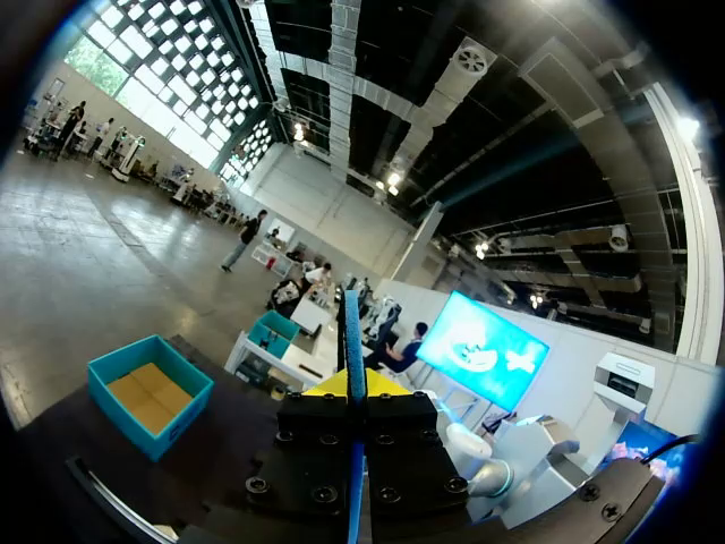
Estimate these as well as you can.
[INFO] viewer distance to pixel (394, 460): 0.05 m.
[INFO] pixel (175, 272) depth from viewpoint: 2.99 m.
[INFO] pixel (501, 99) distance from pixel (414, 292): 4.41 m.
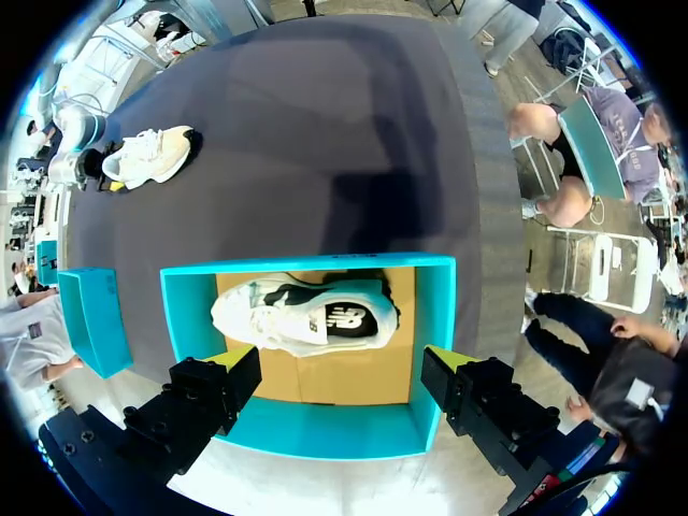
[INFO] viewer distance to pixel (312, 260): 0.23 m.
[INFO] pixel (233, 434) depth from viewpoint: 0.27 m.
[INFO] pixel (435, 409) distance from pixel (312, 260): 0.25 m.
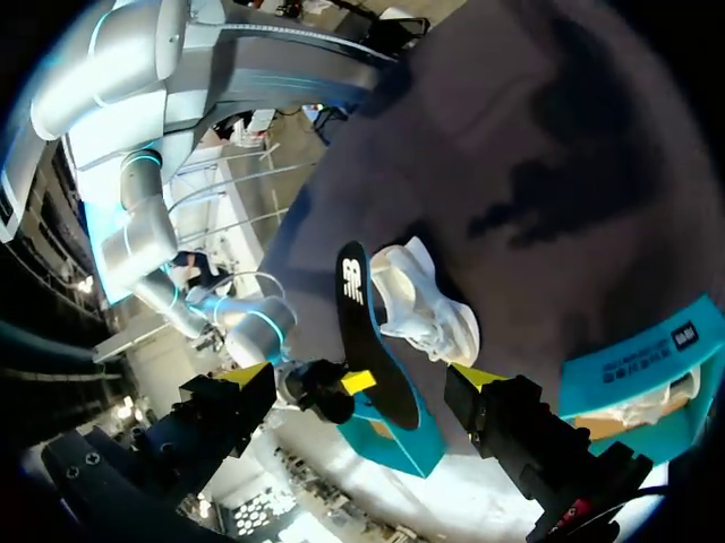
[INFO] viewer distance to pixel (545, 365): 0.34 m.
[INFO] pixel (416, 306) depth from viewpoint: 0.37 m.
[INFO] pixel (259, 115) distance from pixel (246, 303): 2.00 m.
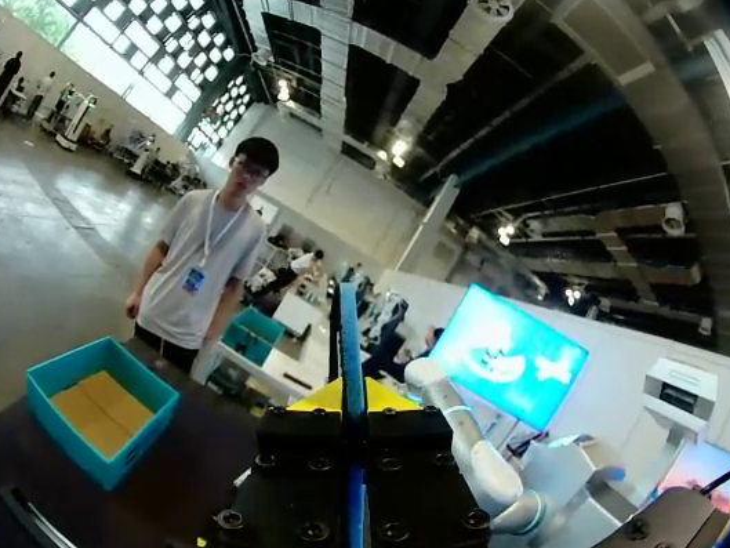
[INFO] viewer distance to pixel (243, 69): 6.37 m.
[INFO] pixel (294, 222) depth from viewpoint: 7.42 m.
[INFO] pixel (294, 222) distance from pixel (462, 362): 6.40 m.
